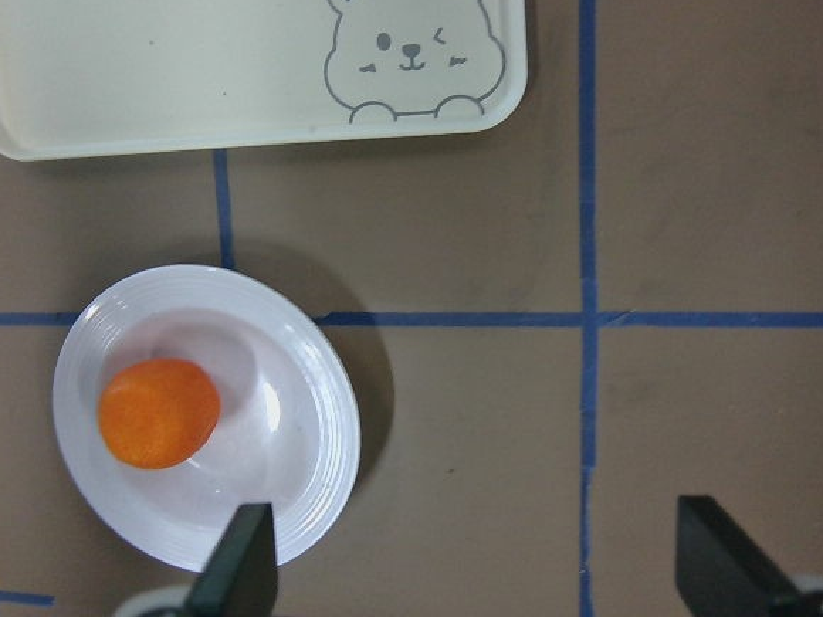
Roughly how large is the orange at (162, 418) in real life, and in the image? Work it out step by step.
True span ≈ 7.2 cm
Edges: (135, 364), (182, 459)
Apparent span = √((182 - 135)² + (459 - 364)²) = 106 px
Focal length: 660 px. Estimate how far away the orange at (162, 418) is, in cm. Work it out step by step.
Distance = focal length × true span / apparent span = 660 × 7.2 / 106 = 44.8 cm
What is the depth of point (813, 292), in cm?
40.5
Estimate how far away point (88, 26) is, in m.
0.448
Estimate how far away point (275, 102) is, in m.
0.437
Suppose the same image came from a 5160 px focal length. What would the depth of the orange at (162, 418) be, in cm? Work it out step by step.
Distance = focal length × true span / apparent span = 5160 × 7.2 / 106 = 350.5 cm
